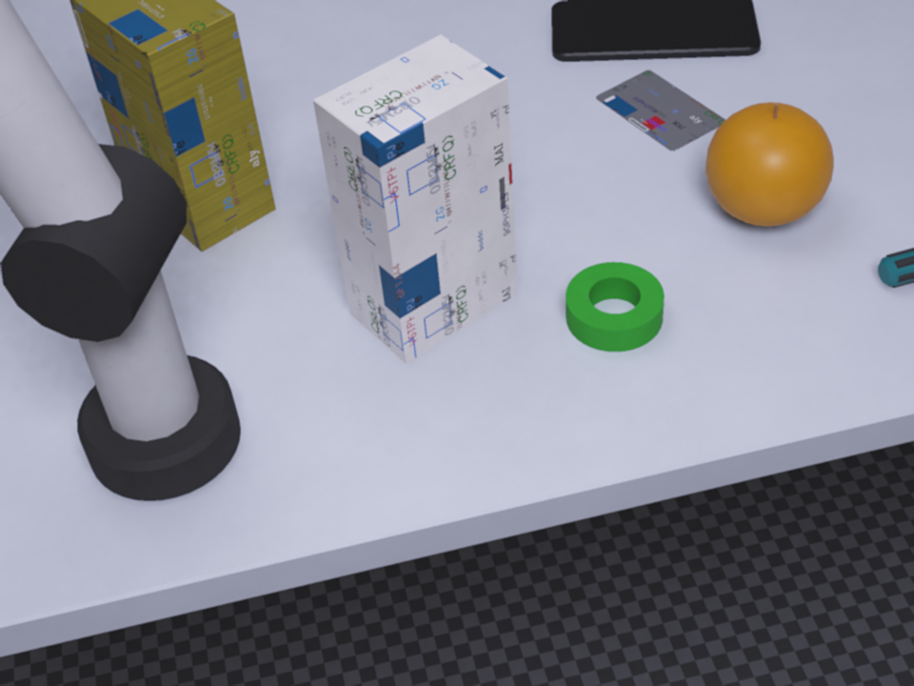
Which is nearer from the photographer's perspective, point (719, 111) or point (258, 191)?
point (258, 191)

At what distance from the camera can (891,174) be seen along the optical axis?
927mm

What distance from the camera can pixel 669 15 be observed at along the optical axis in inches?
41.89

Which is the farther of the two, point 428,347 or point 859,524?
point 859,524

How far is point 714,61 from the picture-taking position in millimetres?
1032

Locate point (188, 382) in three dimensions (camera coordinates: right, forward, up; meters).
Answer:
(-0.150, 0.755, -0.022)

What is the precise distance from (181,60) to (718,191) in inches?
13.73

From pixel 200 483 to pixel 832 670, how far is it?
1.007 meters

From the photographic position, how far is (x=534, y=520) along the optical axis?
0.769 metres

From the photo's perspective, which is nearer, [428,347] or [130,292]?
[130,292]

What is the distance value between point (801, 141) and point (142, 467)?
1.467 feet

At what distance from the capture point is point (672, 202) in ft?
3.026

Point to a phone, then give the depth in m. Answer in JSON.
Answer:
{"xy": [652, 30], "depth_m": 1.052}

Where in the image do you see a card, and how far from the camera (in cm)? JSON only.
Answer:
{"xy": [661, 110], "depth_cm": 99.3}

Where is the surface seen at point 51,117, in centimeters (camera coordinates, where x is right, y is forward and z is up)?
(-18.6, 62.1, 10.3)

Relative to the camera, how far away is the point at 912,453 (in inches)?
68.86

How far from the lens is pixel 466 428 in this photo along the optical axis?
0.795 m

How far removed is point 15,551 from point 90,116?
40.4cm

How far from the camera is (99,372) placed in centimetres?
72.3
